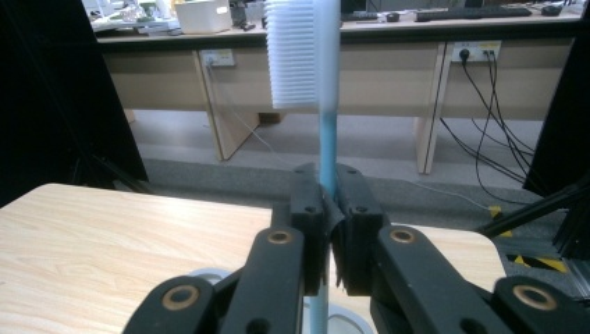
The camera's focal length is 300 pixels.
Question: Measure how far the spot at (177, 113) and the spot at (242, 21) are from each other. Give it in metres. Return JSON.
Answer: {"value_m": 1.42}

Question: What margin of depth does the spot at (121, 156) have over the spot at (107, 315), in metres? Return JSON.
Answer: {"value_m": 1.10}

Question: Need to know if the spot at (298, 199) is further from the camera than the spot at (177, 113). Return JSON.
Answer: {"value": false}

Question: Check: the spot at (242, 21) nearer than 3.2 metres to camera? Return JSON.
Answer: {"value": true}

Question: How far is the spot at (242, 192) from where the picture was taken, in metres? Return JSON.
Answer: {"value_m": 1.64}

